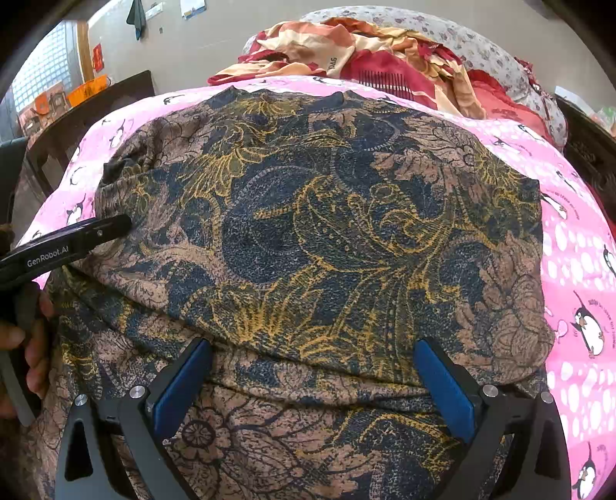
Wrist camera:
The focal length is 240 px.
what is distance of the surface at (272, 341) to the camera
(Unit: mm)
Estimated at 98 millimetres.
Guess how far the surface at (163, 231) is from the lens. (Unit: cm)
Estimated at 14 centimetres.
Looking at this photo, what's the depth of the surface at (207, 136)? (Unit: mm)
The surface at (207, 136) sits about 187 millimetres away.
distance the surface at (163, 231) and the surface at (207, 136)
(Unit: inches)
4 inches or so.
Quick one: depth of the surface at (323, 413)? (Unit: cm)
Looks like 9 centimetres.
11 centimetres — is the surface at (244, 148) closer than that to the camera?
No
